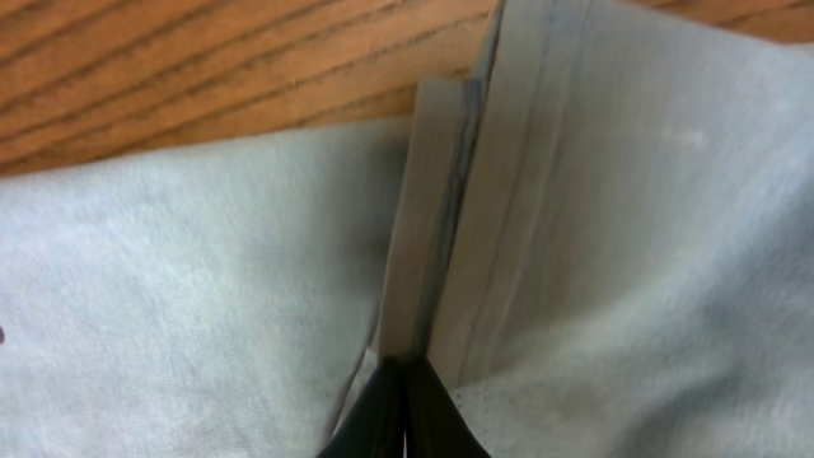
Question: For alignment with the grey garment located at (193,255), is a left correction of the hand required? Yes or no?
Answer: yes

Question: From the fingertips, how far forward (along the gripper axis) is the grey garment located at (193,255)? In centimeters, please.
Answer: 3.3 cm

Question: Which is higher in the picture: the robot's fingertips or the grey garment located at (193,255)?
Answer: the grey garment located at (193,255)

